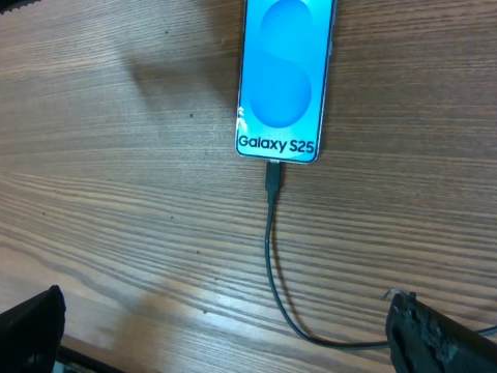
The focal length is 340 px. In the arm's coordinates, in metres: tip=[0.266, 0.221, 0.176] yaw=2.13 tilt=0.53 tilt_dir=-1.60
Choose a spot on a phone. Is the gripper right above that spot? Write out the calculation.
Phone: pixel (288, 25)
Going straight down, the gripper lands at: (331, 200)
Gap right in the picture: about -0.037 m
Gap up in the picture: about 0.132 m
Picture right, in the arm's axes = (cos(yaw), sin(yaw)) = (cos(2.13), sin(2.13)) = (-0.531, 0.848)
Picture up, in the arm's axes = (-sin(yaw), cos(yaw)) = (-0.848, -0.531)
Move = gap right * picture right + gap up * picture up = -0.037 * (-0.531, 0.848) + 0.132 * (-0.848, -0.531) = (-0.092, -0.101) m
Target = tip + move = (0.266, 0.221) + (-0.092, -0.101) = (0.174, 0.120) m
Distance to move = sqrt((-0.092)^2 + (-0.101)^2) = 0.137 m
Lined up (within 0.02 m)? 0.137 >= 0.02, so no
